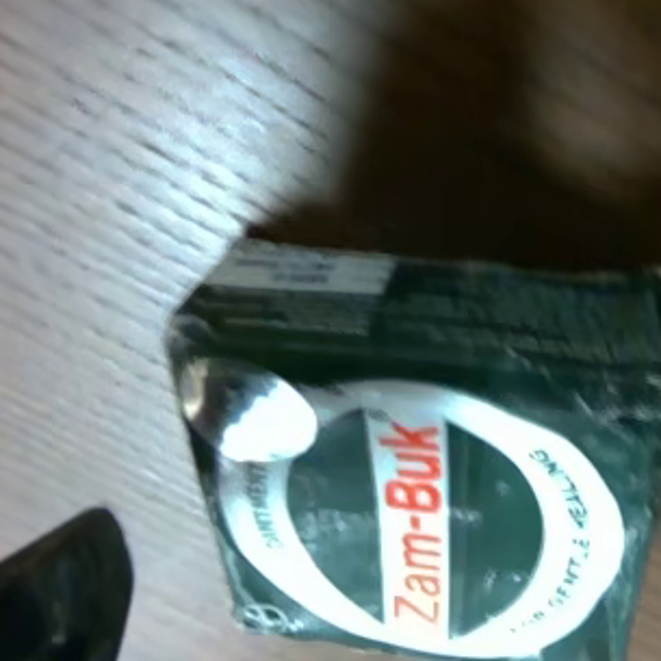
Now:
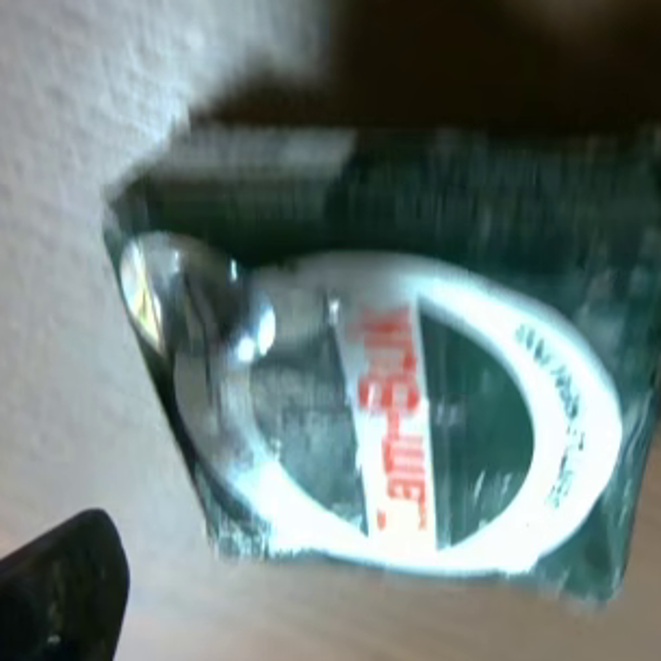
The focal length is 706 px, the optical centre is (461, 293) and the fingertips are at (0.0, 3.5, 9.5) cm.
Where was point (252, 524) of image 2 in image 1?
[276, 607]
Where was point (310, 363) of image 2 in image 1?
[344, 467]
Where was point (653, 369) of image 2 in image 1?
[654, 489]
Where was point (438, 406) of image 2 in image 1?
[458, 512]
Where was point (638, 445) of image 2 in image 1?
[639, 553]
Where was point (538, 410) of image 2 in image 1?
[549, 521]
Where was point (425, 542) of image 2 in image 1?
[437, 631]
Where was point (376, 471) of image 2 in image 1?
[395, 564]
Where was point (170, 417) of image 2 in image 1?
[208, 505]
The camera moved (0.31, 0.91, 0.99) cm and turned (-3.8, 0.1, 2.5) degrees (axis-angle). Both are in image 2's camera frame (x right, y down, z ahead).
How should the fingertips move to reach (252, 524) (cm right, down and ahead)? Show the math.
In image 1: (276, 607)
Lens distortion: small
Without the rotation = (276, 607) rotated by (3.8, -0.1, -2.5) degrees = (292, 560)
Parallax in x = 292 - 252 = 40 px
Pixels from centre = 292 - 461 = -169 px
Depth = (focal length * move right - pixels from centre * move ahead) / parallax = (706 * 0.31 - (-169) * 0.99) / 40 = (218.86 - (-167.31)) / 40 = 386.17 / 40 = 9.7 cm
Right of the camera = (x - centre x) * depth / focal length = (252 - 461) * 9.7 / 706 = -2.9 cm
Down from the camera = (y - centre y) * depth / focal length = (524 - 293) * 9.7 / 706 = 3.2 cm
Offset = (right, down, depth) - fingertips = (-2.9, 3.2, 9.7) - (0.0, 3.5, 9.5) = (-2.9, -0.3, 0.2) cm
If I closed now, would that point be between the fingertips? maybe
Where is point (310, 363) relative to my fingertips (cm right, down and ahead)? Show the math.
In image 1: (344, 467)
Lens distortion: small
Without the rotation = (344, 467) rotated by (3.8, -0.1, -2.5) degrees = (351, 423)
Parallax in y = 423 - 363 = 60 px
Pixels from centre = 423 - 293 = 130 px
Depth = (focal length * move down - pixels from centre * move ahead) / parallax = (706 * 0.91 - 130 * 0.99) / 60 = (642.46 - 128.7) / 60 = 513.76 / 60 = 8.6 cm
Right of the camera = (x - centre x) * depth / focal length = (310 - 461) * 8.6 / 706 = -1.8 cm
Down from the camera = (y - centre y) * depth / focal length = (363 - 293) * 8.6 / 706 = 0.9 cm
Offset = (right, down, depth) - fingertips = (-1.8, 0.9, 8.6) - (0.0, 3.5, 9.5) = (-1.8, -2.6, -0.9) cm
If I closed now, would that point be between the fingertips? no
